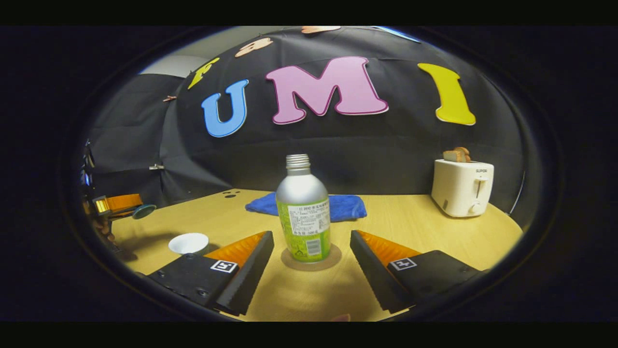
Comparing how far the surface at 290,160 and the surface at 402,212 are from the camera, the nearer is the surface at 290,160.
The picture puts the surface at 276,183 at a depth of 22.5 in.
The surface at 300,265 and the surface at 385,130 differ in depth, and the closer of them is the surface at 300,265.
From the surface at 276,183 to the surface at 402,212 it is 18.1 in.
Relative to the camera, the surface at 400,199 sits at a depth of 14.4 in.
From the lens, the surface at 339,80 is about 12.4 in away.
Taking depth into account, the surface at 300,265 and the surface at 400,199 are 13.7 in apart.
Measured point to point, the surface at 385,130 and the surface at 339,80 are 8.8 in apart.
